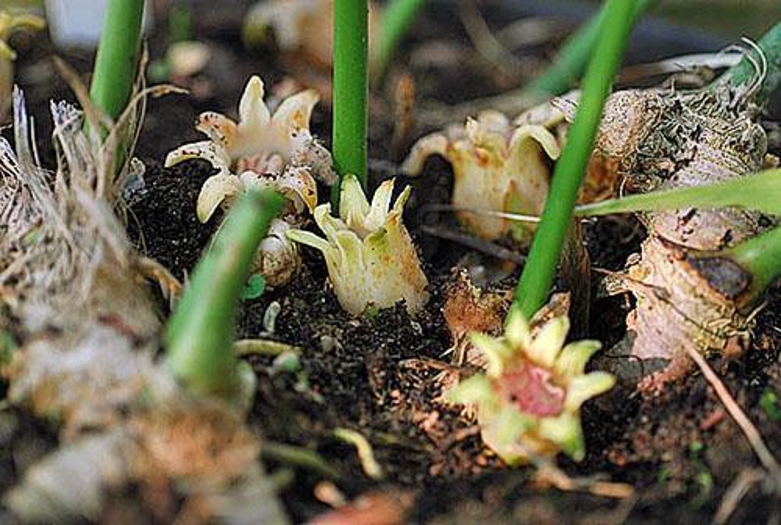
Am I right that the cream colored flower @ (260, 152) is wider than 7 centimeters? No.
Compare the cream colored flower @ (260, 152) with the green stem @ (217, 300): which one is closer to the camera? The green stem.
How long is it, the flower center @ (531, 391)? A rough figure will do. About 1 centimeter.
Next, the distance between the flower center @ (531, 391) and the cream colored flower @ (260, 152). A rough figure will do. About 9 centimeters.
